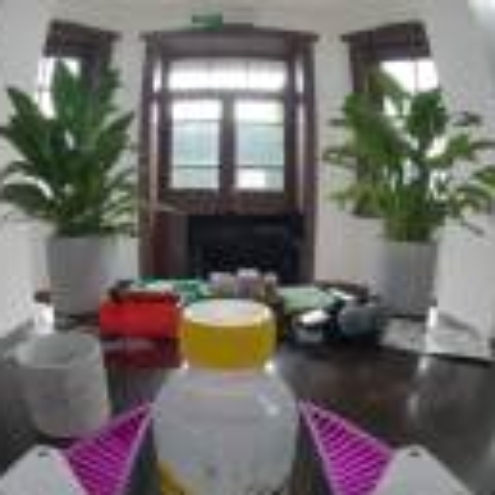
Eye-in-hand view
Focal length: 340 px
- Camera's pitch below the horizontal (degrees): 7
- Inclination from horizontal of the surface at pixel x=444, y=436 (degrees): 0
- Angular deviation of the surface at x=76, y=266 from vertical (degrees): 5
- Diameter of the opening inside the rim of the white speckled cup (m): 0.09
